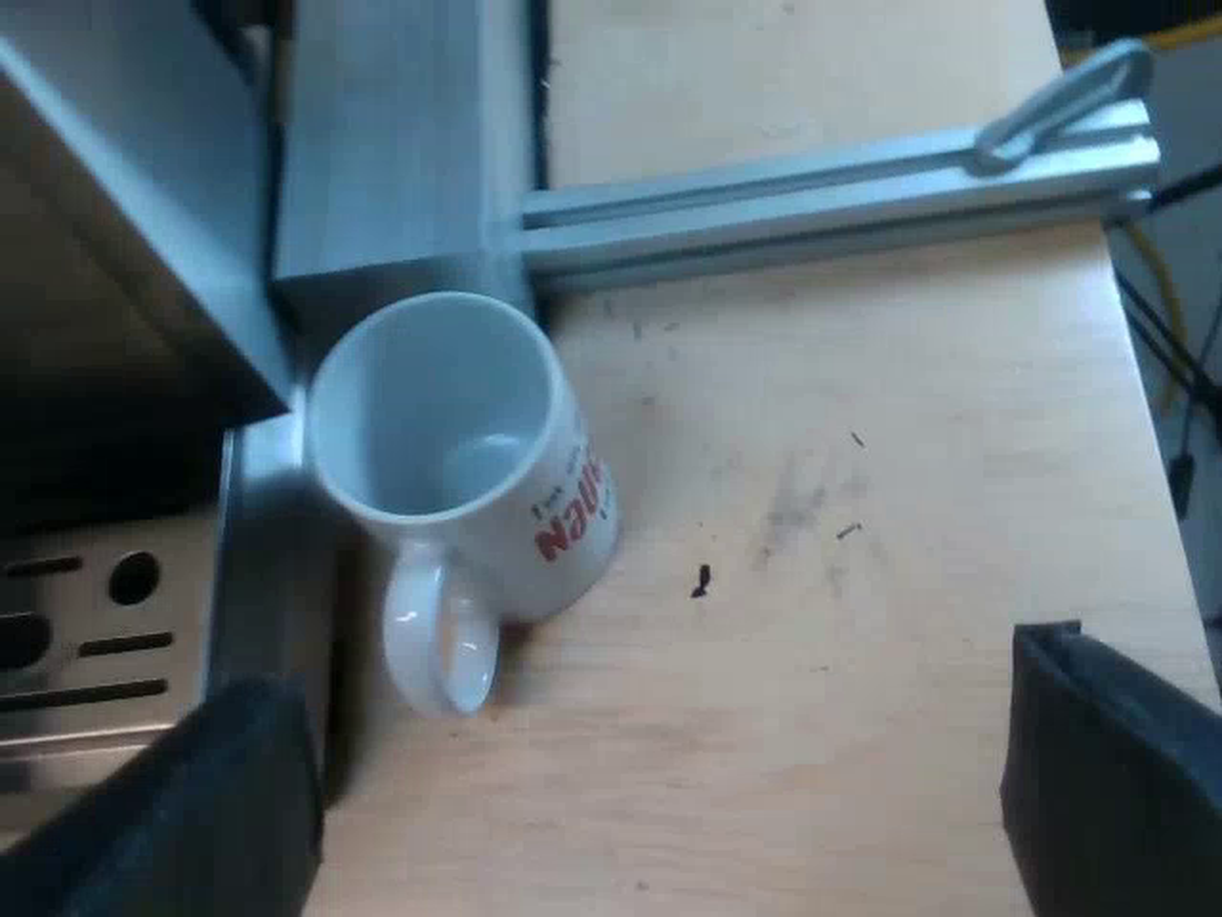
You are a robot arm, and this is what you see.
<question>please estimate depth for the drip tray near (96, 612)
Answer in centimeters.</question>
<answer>39</answer>
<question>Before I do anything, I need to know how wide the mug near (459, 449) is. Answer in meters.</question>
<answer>0.08</answer>
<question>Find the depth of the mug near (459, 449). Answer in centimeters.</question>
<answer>43</answer>
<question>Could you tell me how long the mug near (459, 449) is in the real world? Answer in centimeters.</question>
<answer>12</answer>
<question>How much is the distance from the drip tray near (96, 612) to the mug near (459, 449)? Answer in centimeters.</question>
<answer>13</answer>
